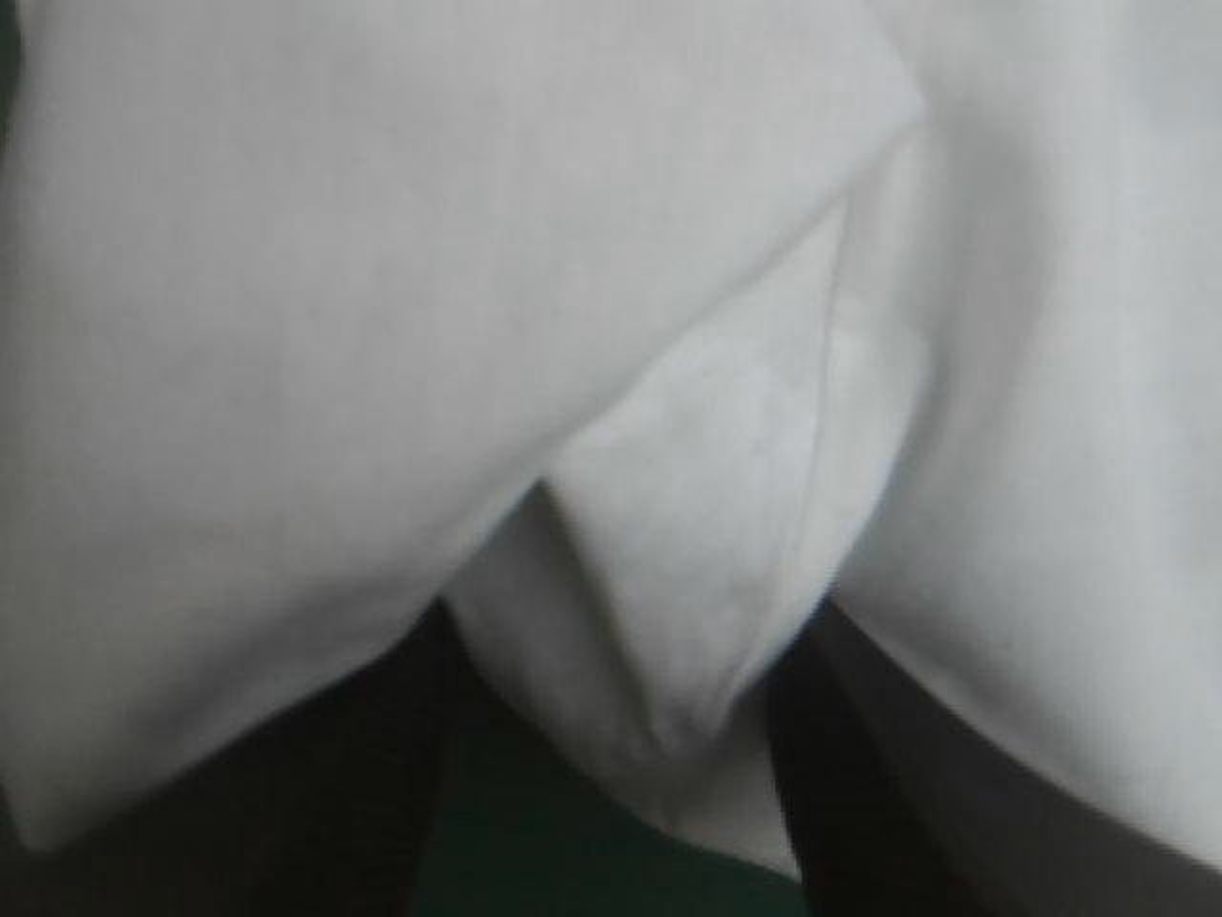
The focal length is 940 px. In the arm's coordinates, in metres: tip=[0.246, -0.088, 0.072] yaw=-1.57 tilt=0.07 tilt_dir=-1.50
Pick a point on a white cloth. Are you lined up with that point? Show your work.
White cloth: at (816, 295)
Going straight down, the gripper lands at: (615, 659)
Gap right in the image ≈ 0.021 m
Gap up in the image ≈ 0.047 m
Image right, in the arm's axes = (cos(yaw), sin(yaw)) = (cos(-1.57), sin(-1.57)) = (0.001, -1.000)
Image up, in the arm's axes = (-sin(yaw), cos(yaw)) = (1.000, 0.001)
Move = gap right · image right + gap up · image up = 0.021 · (0.001, -1.000) + 0.047 · (1.000, 0.001) = (0.047, -0.021) m
Target = tip + move = (0.246, -0.088) + (0.047, -0.021) = (0.293, -0.109) m
Length of the move = √(0.047² + (-0.021)²) = 0.051 m
Lined up (within 0.02 m)? 0.051 ≥ 0.02, so no
